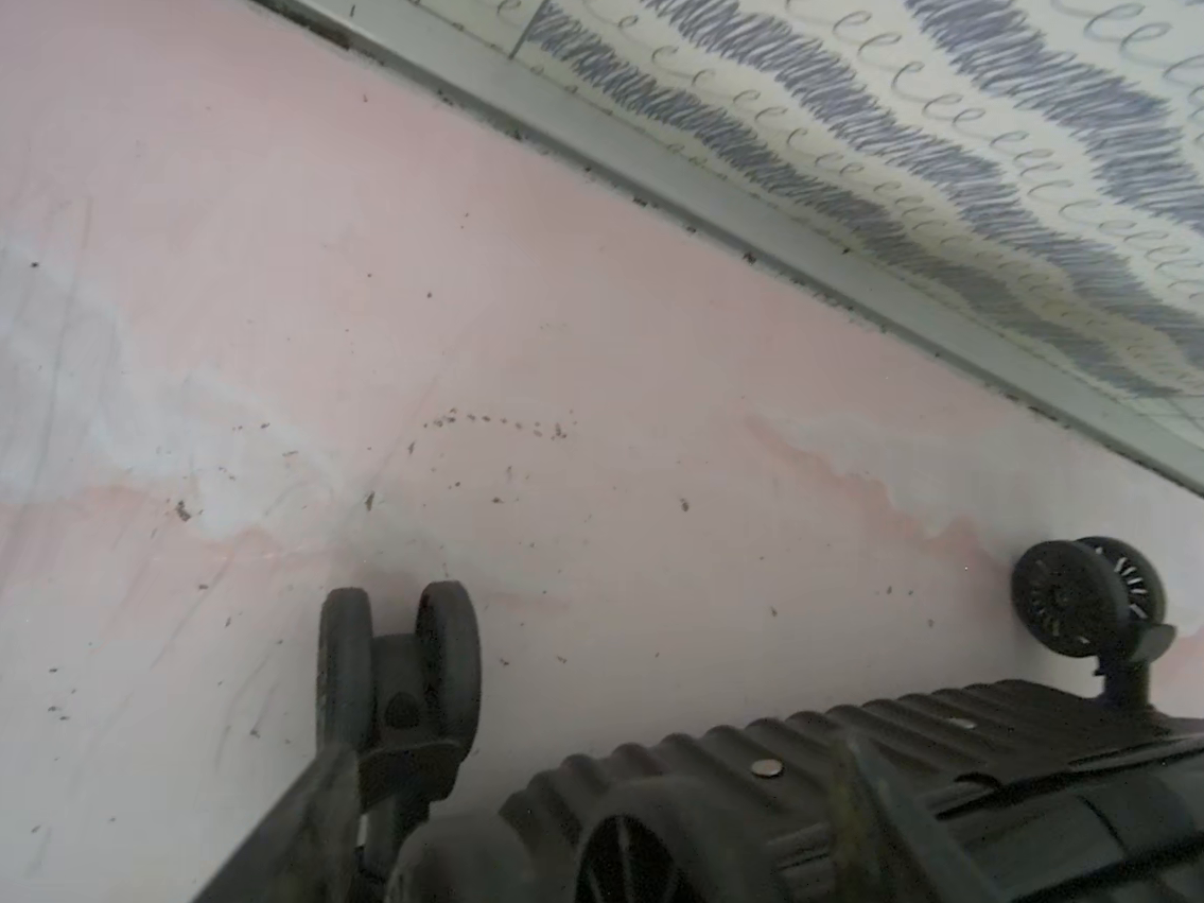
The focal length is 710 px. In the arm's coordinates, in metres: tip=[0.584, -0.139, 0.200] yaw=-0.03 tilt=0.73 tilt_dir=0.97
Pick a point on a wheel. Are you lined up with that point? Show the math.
Wheel: pixel (1070, 598)
Spot straight below the gripper: (385, 598)
Error right in the image ≈ 0.314 m
Error up in the image ≈ -0.016 m
Image right, in the arm's axes = (cos(yaw), sin(yaw)) = (cos(-0.03), sin(-0.03)) = (1.000, -0.030)
Image up, in the arm's axes = (-sin(yaw), cos(yaw)) = (0.030, 1.000)
Move = error right × image right + error up × image up = 0.314 × (1.000, -0.030) + (-0.016) × (0.030, 1.000) = (0.314, -0.025) m
New position = tip + move = (0.584, -0.139) + (0.314, -0.025) = (0.898, -0.164) m
Length of the move = √(0.314² + (-0.025)²) = 0.315 m
Lined up (within 0.02 m)? 0.315 ≥ 0.02, so no
